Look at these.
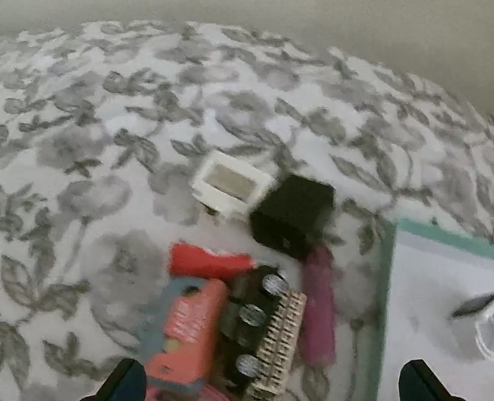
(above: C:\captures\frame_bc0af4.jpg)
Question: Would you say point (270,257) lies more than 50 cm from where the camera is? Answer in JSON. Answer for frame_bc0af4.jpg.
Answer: {"value": false}

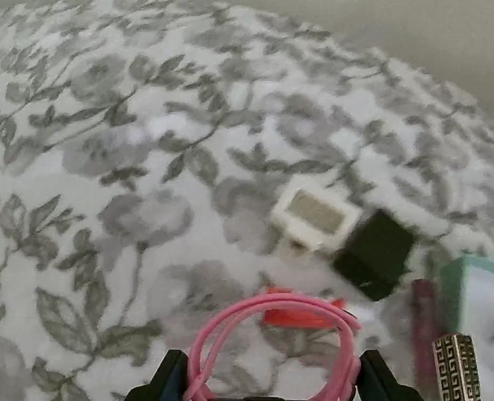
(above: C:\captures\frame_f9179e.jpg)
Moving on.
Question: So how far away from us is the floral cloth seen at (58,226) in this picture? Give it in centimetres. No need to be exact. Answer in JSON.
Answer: {"value_cm": 21}

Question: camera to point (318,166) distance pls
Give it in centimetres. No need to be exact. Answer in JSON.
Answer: {"value_cm": 26}

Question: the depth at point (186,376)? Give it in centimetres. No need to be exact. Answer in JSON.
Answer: {"value_cm": 10}

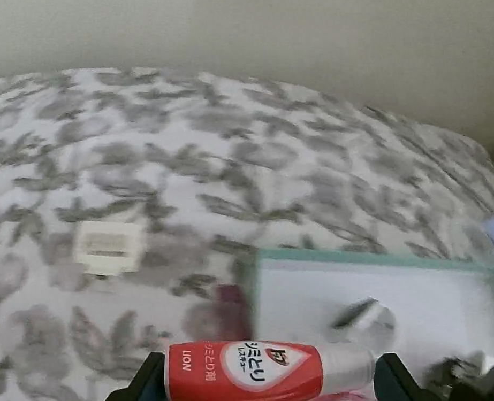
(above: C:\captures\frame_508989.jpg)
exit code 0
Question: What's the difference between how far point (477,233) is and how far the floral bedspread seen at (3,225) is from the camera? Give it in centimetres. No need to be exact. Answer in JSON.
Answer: {"value_cm": 9}

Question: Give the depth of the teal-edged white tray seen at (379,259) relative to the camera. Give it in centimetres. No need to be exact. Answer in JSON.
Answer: {"value_cm": 26}

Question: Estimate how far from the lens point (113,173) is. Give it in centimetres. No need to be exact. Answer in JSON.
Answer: {"value_cm": 31}

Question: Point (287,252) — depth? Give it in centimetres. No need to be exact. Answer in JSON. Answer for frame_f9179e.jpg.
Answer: {"value_cm": 22}

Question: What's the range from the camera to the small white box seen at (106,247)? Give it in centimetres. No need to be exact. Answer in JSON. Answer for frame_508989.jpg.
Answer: {"value_cm": 23}

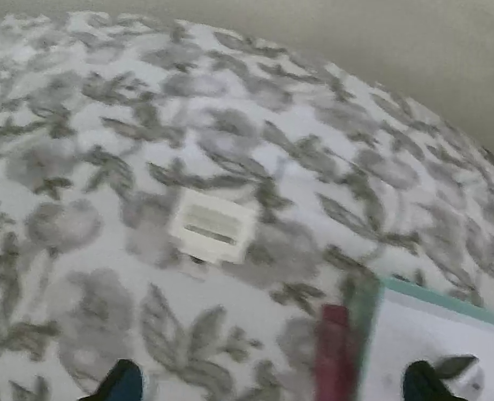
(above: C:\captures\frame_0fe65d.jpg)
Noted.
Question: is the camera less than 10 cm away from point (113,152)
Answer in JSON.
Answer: {"value": false}

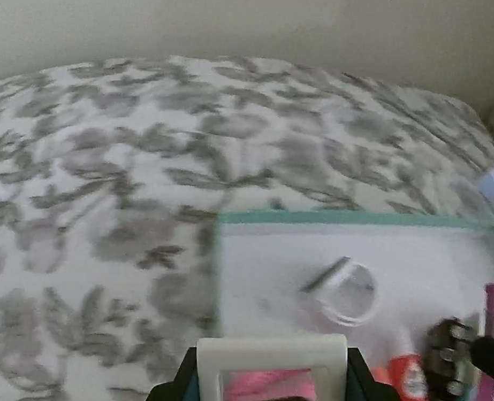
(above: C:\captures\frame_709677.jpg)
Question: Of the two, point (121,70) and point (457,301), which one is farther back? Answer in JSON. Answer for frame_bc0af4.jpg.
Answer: {"value": "point (121,70)"}

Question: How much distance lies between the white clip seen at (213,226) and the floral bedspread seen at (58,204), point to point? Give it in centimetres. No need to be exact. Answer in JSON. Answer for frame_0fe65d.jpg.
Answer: {"value_cm": 13}

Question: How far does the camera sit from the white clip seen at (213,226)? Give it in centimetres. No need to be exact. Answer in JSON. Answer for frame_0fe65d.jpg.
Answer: {"value_cm": 21}

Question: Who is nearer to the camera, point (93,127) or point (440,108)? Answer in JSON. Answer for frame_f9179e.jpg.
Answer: {"value": "point (93,127)"}

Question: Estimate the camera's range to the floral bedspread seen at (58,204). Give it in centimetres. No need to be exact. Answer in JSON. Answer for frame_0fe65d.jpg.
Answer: {"value_cm": 23}

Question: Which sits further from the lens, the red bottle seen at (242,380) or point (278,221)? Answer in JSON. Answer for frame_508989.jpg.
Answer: {"value": "point (278,221)"}

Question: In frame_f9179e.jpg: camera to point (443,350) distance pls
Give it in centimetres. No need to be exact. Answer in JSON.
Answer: {"value_cm": 13}

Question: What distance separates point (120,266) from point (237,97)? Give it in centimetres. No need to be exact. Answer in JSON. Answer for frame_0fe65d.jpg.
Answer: {"value_cm": 20}

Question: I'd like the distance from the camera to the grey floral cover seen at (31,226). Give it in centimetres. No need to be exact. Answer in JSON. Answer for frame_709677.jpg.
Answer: {"value_cm": 26}

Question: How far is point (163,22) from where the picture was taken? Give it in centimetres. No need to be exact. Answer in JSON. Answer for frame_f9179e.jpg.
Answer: {"value_cm": 36}

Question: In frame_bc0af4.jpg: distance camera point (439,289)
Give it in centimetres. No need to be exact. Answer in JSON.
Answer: {"value_cm": 21}

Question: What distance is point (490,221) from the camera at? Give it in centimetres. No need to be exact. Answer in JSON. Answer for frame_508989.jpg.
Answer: {"value_cm": 35}

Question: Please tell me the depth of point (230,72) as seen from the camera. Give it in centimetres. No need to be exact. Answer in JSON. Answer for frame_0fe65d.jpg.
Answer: {"value_cm": 35}

